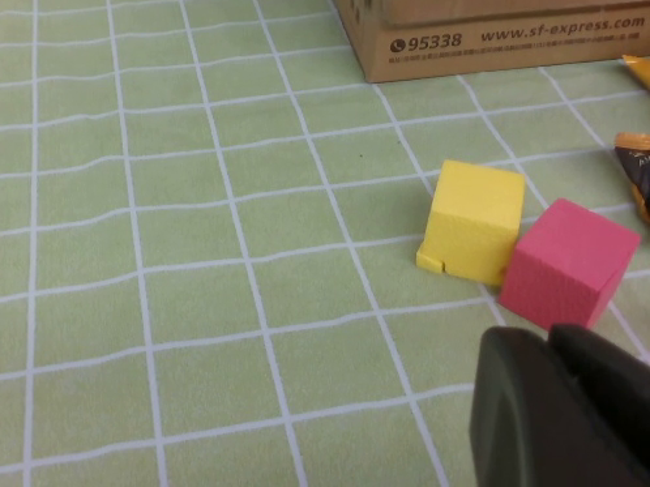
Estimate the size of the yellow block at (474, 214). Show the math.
Actual size ≈ 5.1 cm
Edges: (459, 276), (486, 167)
Size in the image = √((486 - 459)² + (276 - 167)²) = 112 px
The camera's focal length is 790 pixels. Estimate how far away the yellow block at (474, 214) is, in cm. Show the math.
Depth = focal length × actual size / size in the image = 790 × 5.1 / 112 = 36.0 cm
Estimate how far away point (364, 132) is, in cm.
44.4
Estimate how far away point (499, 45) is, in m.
0.466
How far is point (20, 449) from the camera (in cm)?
30.7
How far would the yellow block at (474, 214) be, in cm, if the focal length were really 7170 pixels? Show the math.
Depth = focal length × actual size / size in the image = 7170 × 5.1 / 112 = 326.5 cm
